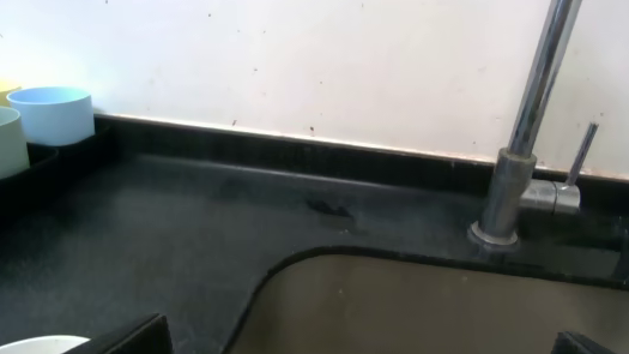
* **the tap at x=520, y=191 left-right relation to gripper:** Right.
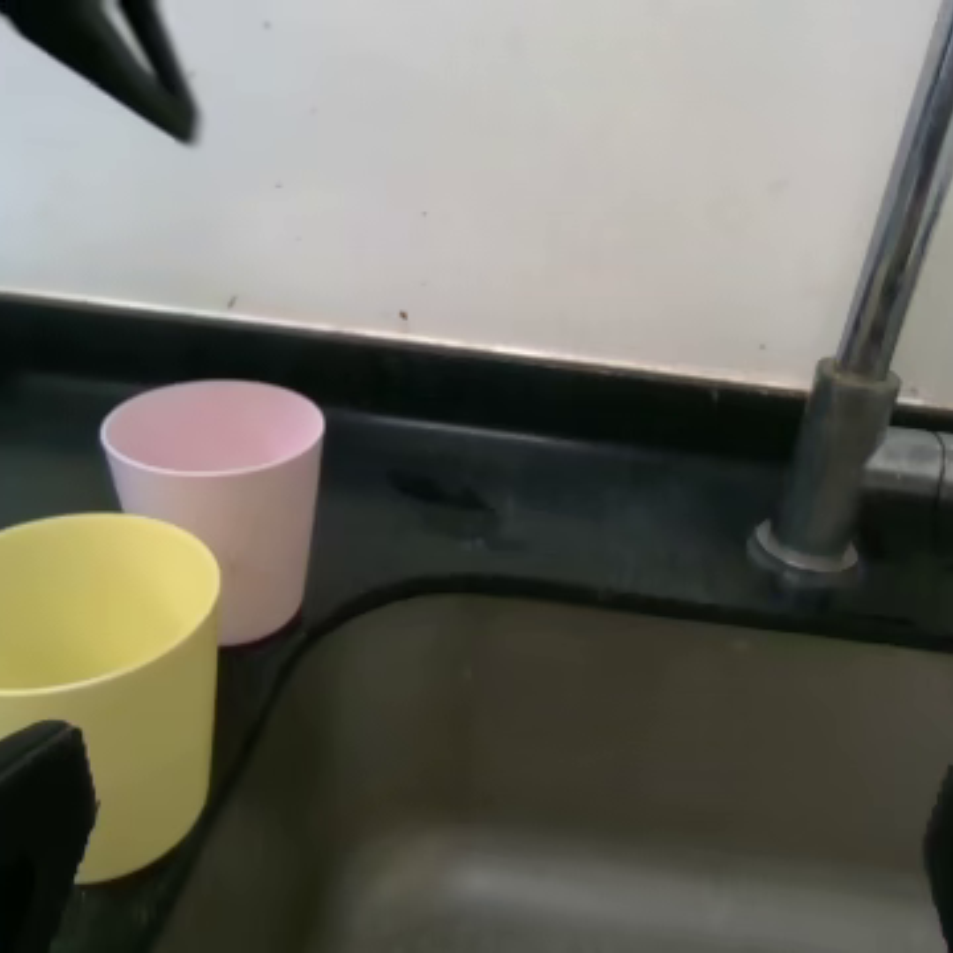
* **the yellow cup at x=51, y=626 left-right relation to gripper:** Left.
